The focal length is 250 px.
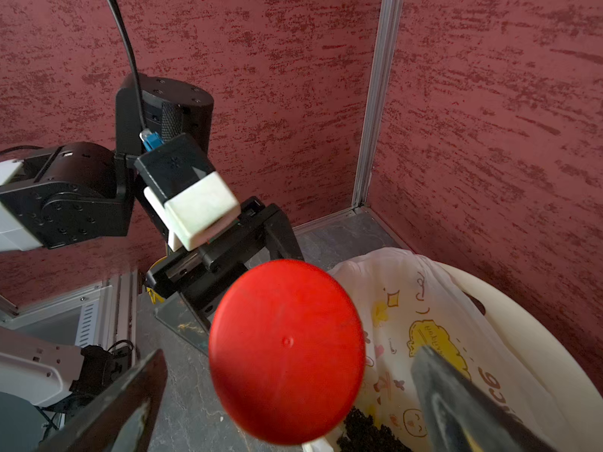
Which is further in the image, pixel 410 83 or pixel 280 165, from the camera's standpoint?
pixel 280 165

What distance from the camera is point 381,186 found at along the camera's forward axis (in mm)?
803

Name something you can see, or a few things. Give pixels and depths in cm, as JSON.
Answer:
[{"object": "white printed bag", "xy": [420, 312], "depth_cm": 34.5}]

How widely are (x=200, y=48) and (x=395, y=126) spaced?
490 mm

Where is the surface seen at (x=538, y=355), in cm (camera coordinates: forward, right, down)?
(26.3, 22.9, 11.7)

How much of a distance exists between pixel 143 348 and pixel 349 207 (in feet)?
2.36

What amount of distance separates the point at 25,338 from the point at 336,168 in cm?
74.1

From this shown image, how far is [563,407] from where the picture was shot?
0.804 ft

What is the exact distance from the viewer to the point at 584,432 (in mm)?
227

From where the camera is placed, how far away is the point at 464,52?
0.47 metres

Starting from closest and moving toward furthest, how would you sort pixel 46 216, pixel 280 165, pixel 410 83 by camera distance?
pixel 46 216
pixel 410 83
pixel 280 165

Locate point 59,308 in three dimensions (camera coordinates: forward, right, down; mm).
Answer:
(607, -611, 194)

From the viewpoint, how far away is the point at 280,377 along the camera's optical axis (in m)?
0.10

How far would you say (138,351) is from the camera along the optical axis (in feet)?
1.78

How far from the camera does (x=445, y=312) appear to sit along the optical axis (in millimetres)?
317

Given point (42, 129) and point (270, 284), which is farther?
point (42, 129)

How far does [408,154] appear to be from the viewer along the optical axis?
0.66 metres

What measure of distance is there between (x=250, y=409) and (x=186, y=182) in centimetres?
9.4
